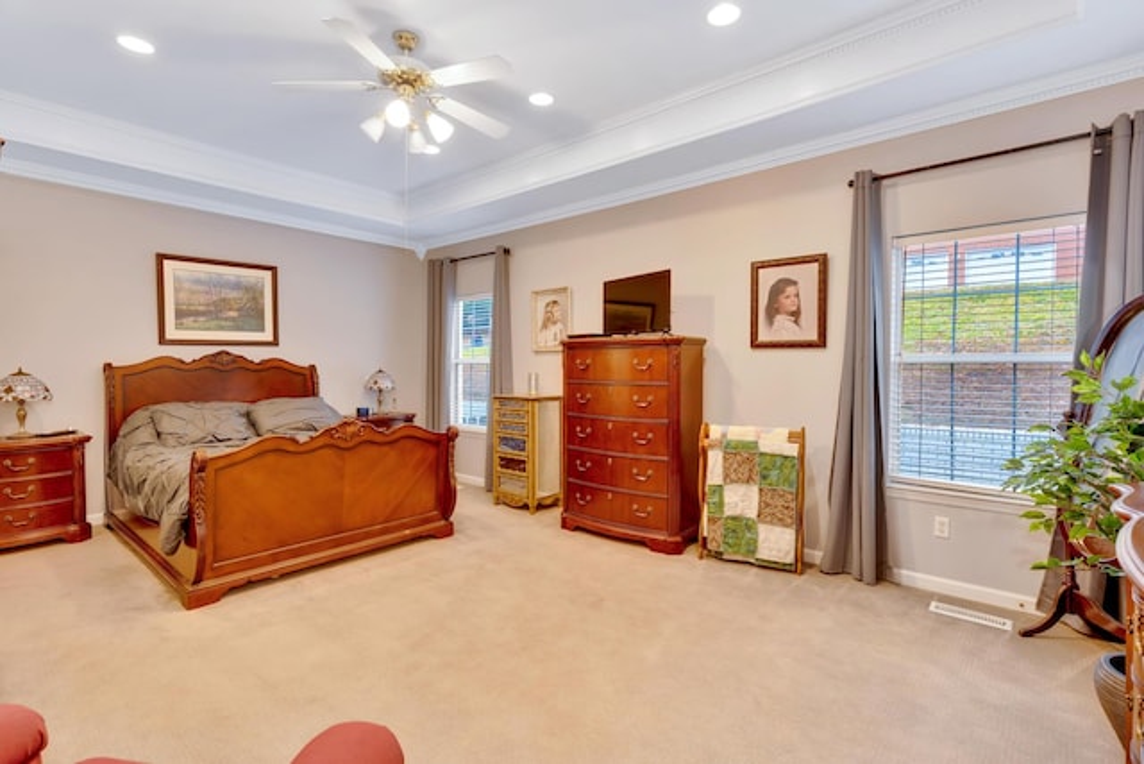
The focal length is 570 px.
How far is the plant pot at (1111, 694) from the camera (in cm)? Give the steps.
Endpoints: (1117, 652), (1123, 747)
Actual span ≈ 29.1 cm
Span in pixels = √((1123 − 1117)² + (747 − 652)²) = 95 px
Depth = focal length × actual span / span in pixels = 570 × 29.1 / 95 = 174.6 cm
